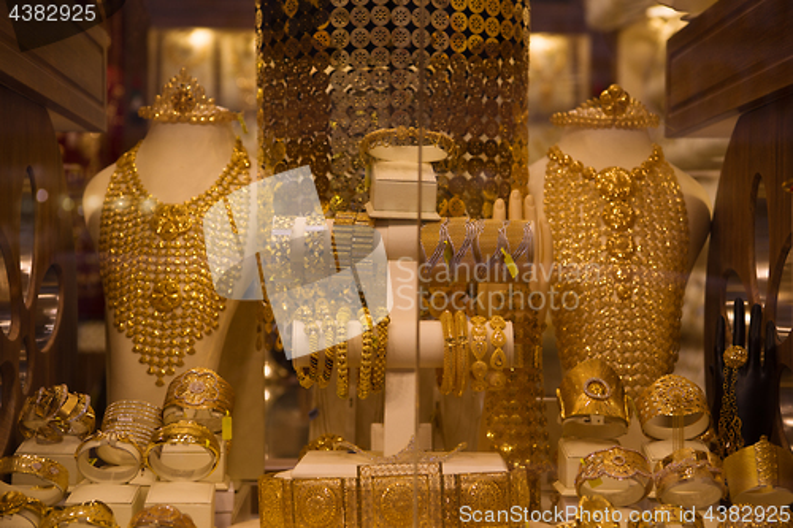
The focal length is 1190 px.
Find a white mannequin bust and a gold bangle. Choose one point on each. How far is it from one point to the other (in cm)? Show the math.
White mannequin bust: at (168, 183), depth ≈ 112.6 cm
Gold bangle: at (365, 354), depth ≈ 104.9 cm
Gap across the image ≈ 24.4 cm
Depth gap = 112.6 - 104.9 = 7.7 cm
Distance = √(gap across the image² + depth gap²) = √(24.4² + 7.7²) = 25.6 cm
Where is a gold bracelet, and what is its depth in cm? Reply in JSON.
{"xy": [730, 403], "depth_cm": 112.6}
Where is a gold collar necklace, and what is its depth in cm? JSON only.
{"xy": [617, 264], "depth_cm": 113.4}
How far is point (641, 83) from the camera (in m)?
1.12
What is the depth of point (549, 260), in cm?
111.6
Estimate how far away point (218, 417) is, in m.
1.07
